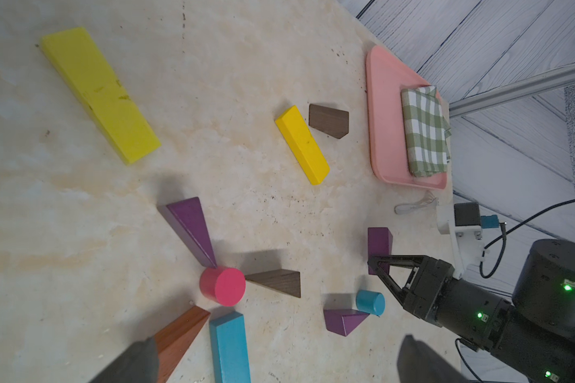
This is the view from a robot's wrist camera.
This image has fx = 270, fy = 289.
1. If you slide a sheet of paper up over the printed photo from its bottom edge, which of the pink cylinder at pixel (222,281) or the long yellow bar at pixel (71,51) gets hidden first?
the pink cylinder
2. Which would a vertical shutter slit moving right-to-left across the frame expose first, the pink cylinder at pixel (222,281) or the long yellow bar at pixel (71,51)?
the pink cylinder
3. Using screen coordinates where y increases downward, is the dy needed to move a cursor from the long yellow bar at pixel (71,51) to the pink cylinder at pixel (222,281) positive or negative?
positive
